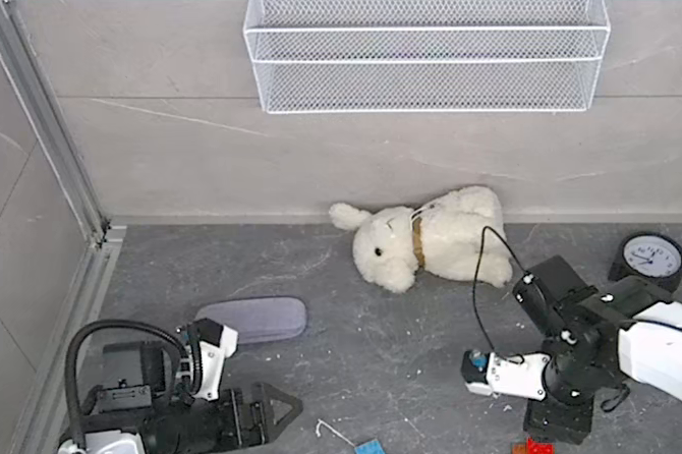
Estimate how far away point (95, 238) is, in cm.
126.0
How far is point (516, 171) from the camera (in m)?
1.194
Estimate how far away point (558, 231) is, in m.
1.217
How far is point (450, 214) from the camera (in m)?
1.099
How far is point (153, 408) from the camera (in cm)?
67.7
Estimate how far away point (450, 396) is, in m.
1.021
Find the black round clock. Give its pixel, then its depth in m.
(651, 266), 1.134 m
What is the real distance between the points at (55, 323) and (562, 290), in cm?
83.6
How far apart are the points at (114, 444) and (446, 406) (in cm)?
49.4
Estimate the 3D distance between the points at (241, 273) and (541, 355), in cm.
55.5
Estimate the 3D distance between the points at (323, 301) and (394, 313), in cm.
11.0
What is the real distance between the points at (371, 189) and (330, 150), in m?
0.102
